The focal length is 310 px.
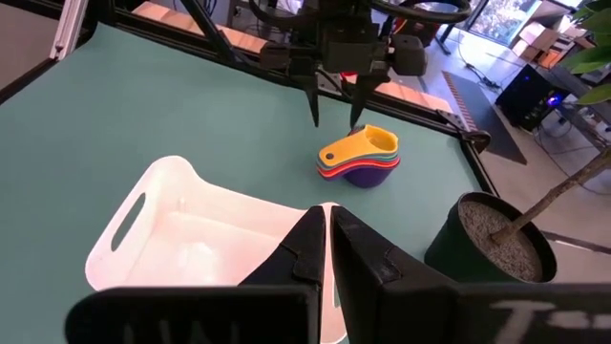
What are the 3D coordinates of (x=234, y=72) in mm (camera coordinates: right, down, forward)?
(-123, -181, 572)

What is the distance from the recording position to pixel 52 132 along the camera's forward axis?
0.361m

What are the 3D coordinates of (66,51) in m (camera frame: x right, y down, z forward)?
(-0.346, -0.176, 0.454)

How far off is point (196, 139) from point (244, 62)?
216mm

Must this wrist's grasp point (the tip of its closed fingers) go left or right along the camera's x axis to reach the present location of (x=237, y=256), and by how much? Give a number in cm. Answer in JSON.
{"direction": "left", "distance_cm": 7.8}

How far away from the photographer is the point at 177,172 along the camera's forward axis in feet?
0.979

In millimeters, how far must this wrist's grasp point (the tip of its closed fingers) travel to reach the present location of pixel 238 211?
237

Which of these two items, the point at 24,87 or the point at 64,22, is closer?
the point at 24,87

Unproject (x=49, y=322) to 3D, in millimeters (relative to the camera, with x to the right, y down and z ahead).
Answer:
(-197, 118, 241)

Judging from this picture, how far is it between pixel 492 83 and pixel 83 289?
402.5cm

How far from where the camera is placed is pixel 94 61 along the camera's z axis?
470 millimetres

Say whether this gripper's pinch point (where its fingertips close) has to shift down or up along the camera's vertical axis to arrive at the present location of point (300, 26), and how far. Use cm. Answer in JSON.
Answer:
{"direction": "up", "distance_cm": 16.9}

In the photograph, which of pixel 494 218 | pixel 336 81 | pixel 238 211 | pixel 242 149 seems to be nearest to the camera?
pixel 238 211

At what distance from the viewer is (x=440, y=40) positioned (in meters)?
3.840

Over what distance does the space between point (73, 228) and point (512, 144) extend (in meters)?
3.055

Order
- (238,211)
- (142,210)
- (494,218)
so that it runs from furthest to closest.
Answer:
(494,218), (238,211), (142,210)

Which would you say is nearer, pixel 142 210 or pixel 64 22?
pixel 142 210

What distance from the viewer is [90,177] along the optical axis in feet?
1.106

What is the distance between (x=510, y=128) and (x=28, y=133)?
3.354 metres

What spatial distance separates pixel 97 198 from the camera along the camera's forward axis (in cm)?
32.3

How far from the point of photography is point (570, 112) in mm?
2868

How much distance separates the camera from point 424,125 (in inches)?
25.51

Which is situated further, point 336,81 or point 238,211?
point 336,81

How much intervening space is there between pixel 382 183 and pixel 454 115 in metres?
0.344

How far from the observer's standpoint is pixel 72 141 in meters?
0.360

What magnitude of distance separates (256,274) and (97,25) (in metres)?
0.640

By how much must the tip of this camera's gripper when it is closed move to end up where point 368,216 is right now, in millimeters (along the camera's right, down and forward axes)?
(81, 44, 318)
